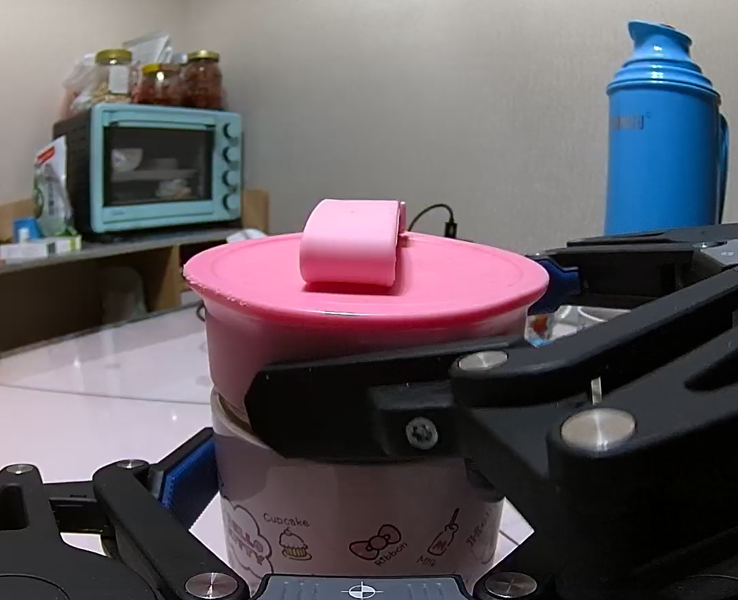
Query: What's the as-the-crow-flies distance from the glossy white bench @ (20, 403) to the spot at pixel (163, 1) (centimeters)?
Result: 138.4 centimetres or so.
Query: What's the as-the-crow-flies distance from the blue thermos @ (665, 132) to the bottle @ (359, 519) (centimeters)?
Result: 44.0 centimetres or so.
Query: What's the as-the-crow-flies distance from the turquoise toaster oven @ (162, 169) to the spot at pixel (92, 313) (centimeters)?
Result: 40.8 centimetres or so.
Query: What's the as-the-crow-flies distance from the spot at pixel (387, 79) to the spot at pixel (503, 537) (centimeters)?
Result: 101.4 centimetres or so.
